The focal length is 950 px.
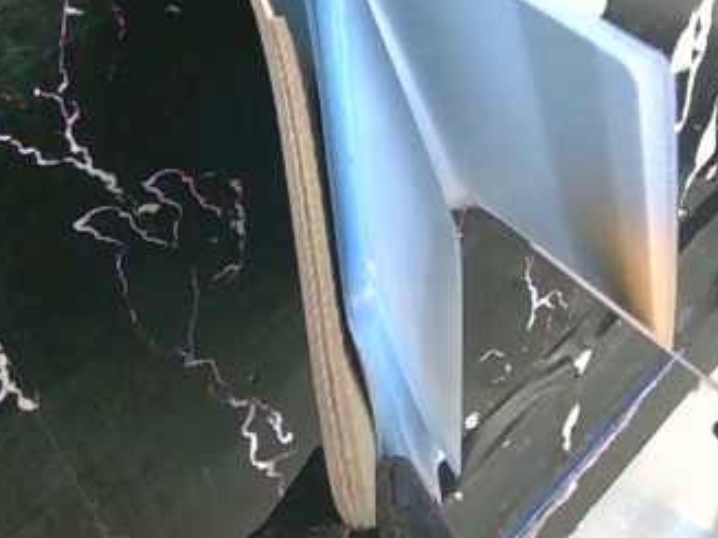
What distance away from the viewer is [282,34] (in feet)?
0.386

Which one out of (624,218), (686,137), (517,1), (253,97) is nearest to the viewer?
(517,1)

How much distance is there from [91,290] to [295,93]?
56mm

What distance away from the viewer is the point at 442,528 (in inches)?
4.17

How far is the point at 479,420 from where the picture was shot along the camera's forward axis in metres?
0.297

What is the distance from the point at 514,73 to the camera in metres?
0.124

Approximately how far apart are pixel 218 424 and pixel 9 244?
0.069 metres

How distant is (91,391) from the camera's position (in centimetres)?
16.2

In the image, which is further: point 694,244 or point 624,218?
point 694,244

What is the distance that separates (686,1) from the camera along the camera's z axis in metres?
0.275

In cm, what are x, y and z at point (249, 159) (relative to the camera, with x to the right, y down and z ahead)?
(-1.9, -1.9, 16.8)

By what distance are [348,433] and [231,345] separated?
74 millimetres

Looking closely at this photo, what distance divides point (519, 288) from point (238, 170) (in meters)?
0.129

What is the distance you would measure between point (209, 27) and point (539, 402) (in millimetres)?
221

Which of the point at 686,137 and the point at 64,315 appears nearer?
the point at 64,315

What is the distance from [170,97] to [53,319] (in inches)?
1.53

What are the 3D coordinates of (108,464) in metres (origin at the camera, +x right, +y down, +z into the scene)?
(-0.046, 0.036, 0.173)

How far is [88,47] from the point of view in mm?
134

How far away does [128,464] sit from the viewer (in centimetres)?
17.7

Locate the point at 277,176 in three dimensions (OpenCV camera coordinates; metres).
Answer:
(-0.015, -0.016, 0.175)

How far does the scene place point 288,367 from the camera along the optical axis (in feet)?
0.668

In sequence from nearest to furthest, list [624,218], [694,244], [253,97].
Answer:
[624,218], [253,97], [694,244]

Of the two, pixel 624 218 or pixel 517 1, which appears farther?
pixel 624 218
